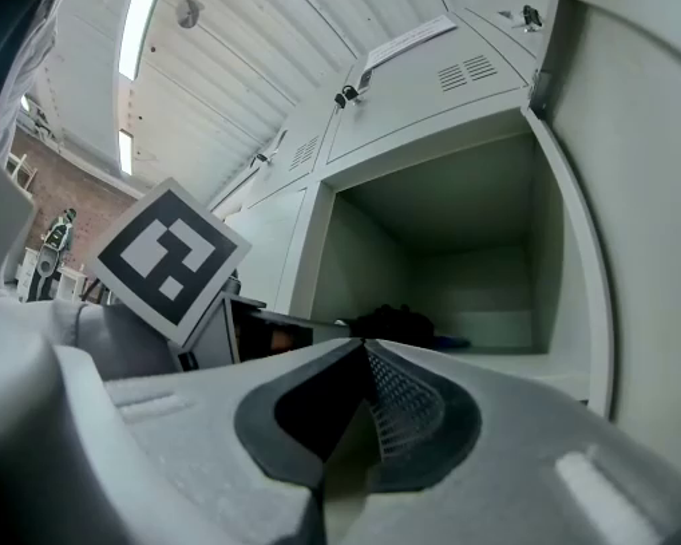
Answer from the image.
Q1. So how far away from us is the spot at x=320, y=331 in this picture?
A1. ~5.4in

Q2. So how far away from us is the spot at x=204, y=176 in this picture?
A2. ~105.1in

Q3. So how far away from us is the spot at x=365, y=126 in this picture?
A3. ~8.9in

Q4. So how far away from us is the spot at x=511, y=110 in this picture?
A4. ~3.8in

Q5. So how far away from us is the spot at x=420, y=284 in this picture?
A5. ~20.1in

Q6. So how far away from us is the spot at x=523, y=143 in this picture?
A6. ~5.4in

